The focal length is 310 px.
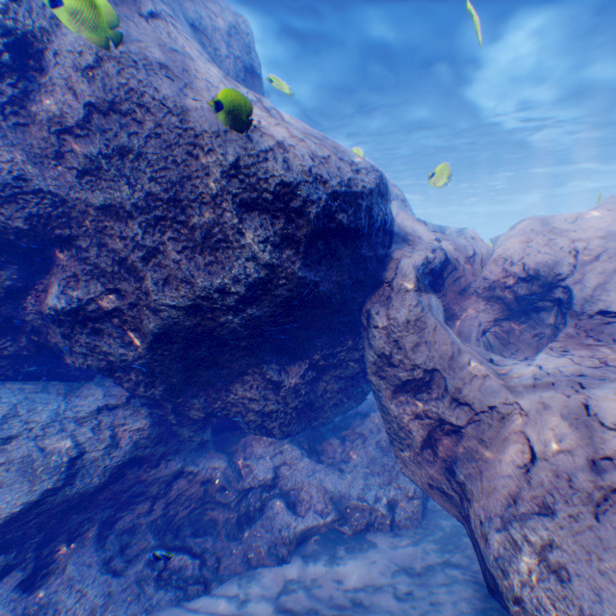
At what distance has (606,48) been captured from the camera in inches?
404

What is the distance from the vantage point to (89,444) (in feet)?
16.0

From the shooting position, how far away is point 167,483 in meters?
5.78

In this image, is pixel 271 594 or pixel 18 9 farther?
pixel 271 594

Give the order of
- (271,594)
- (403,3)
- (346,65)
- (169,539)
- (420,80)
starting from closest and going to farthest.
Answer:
(271,594) < (169,539) < (403,3) < (346,65) < (420,80)

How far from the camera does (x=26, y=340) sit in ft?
14.9

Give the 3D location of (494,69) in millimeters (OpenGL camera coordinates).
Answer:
(6963, 8907, -11516)

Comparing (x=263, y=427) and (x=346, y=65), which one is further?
(x=346, y=65)

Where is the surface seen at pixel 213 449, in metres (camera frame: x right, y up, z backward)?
(-2.03, -3.04, -6.60)

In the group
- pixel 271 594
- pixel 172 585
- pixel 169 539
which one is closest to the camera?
pixel 271 594

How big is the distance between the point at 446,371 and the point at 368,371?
126 cm

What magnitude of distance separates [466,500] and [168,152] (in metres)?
5.99

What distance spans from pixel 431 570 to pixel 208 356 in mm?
4515

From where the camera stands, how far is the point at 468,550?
4840 mm

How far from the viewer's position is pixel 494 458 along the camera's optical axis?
412 cm

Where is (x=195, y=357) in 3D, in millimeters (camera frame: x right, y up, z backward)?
(-1705, -754, -4684)

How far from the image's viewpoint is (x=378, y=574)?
179 inches

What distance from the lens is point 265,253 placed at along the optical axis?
3.94 meters

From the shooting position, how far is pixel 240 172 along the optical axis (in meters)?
3.64

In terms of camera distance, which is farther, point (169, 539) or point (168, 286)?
point (169, 539)

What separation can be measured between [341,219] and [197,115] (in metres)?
2.12

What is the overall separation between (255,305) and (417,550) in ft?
15.7

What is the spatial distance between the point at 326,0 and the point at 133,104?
838cm
